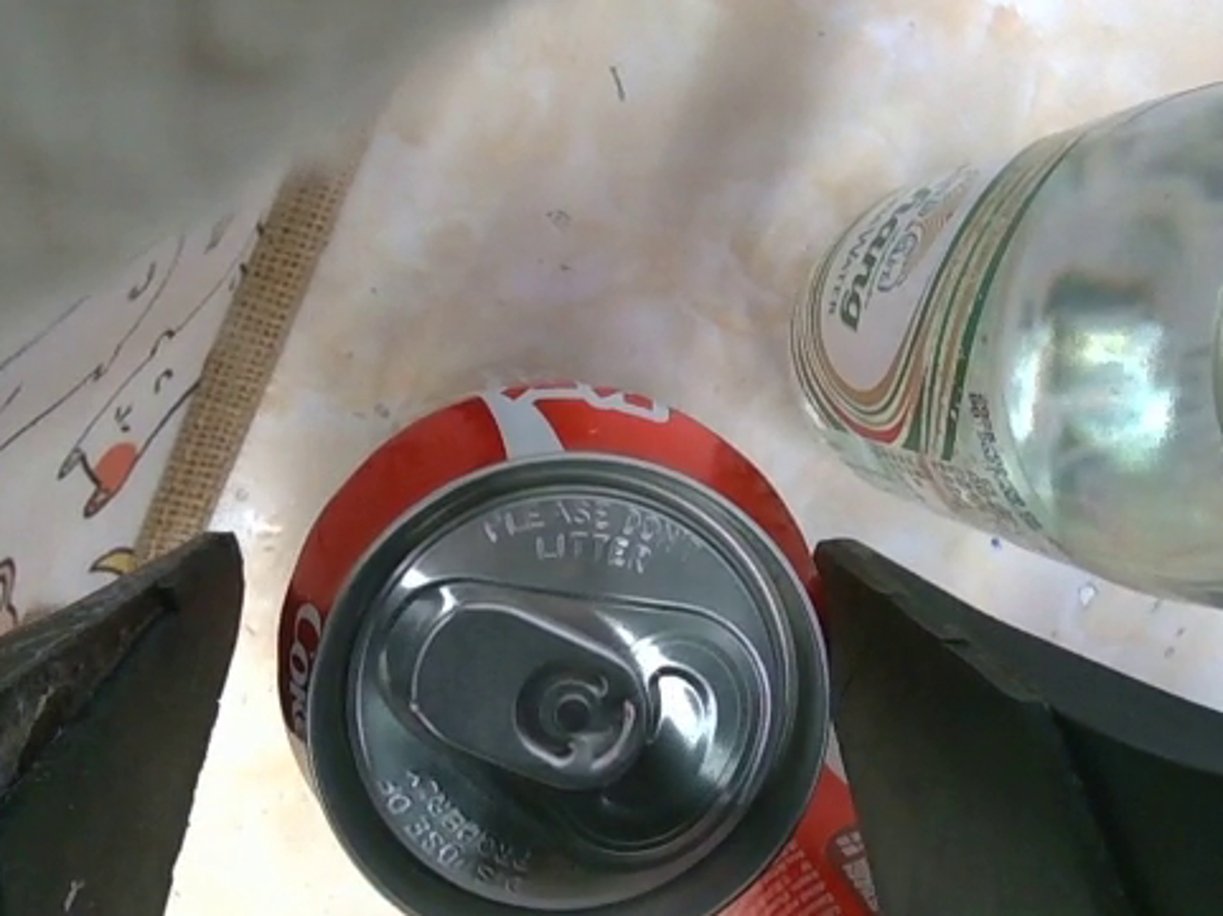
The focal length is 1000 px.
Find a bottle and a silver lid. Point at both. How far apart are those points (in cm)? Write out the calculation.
Bottle: pixel (1089, 347), depth: about 10.8 cm
Silver lid: pixel (568, 685), depth: about 11.9 cm
Difference in the image plane: about 6.9 cm
Depth difference = 11.9 - 10.8 = 1.1 cm
Straight-line distance = sqrt(difference in the image plane^2 + depth difference^2) = sqrt(6.9^2 + 1.1^2) = 7.0 cm
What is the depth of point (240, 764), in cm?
21.5
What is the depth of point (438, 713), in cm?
12.0
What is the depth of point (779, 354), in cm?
21.8
